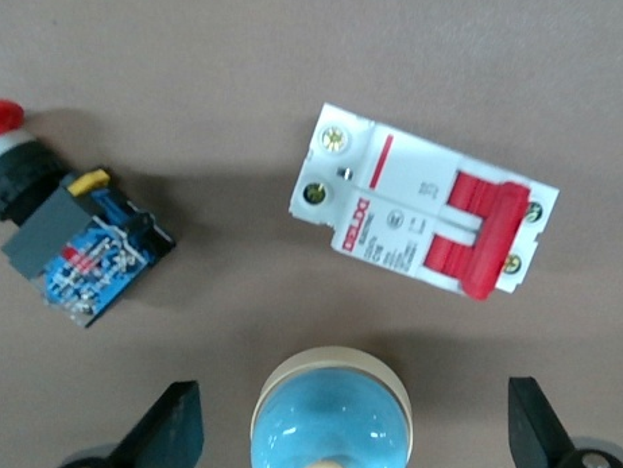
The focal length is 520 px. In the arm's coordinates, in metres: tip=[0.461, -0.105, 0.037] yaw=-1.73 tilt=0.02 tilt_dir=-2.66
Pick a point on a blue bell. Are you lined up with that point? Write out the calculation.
Blue bell: pixel (329, 441)
Going straight down, the gripper lands at: (359, 334)
Error right in the picture ≈ -0.010 m
Error up in the picture ≈ -0.025 m
Picture right, in the arm's axes = (cos(yaw), sin(yaw)) = (cos(-1.73), sin(-1.73)) = (-0.159, -0.987)
Picture up, in the arm's axes = (-sin(yaw), cos(yaw)) = (0.987, -0.159)
Move = error right · picture right + error up · picture up = -0.010 · (-0.159, -0.987) + (-0.025) · (0.987, -0.159) = (-0.023, 0.014) m
Target = tip + move = (0.461, -0.105) + (-0.023, 0.014) = (0.438, -0.091) m
Distance to move = √((-0.023)² + 0.014²) = 0.027 m
Lined up (within 0.02 m)? 0.027 ≥ 0.02, so no
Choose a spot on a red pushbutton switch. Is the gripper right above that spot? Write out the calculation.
Red pushbutton switch: pixel (49, 224)
Going straight down, the gripper lands at: (359, 334)
Error right in the picture ≈ -0.100 m
Error up in the picture ≈ 0.052 m
Picture right, in the arm's axes = (cos(yaw), sin(yaw)) = (cos(-1.73), sin(-1.73)) = (-0.159, -0.987)
Picture up, in the arm's axes = (-sin(yaw), cos(yaw)) = (0.987, -0.159)
Move = error right · picture right + error up · picture up = -0.100 · (-0.159, -0.987) + 0.052 · (0.987, -0.159) = (0.067, 0.090) m
Target = tip + move = (0.461, -0.105) + (0.067, 0.090) = (0.528, -0.015) m
Distance to move = √(0.067² + 0.090²) = 0.112 m
Lined up (within 0.02 m)? 0.112 ≥ 0.02, so no
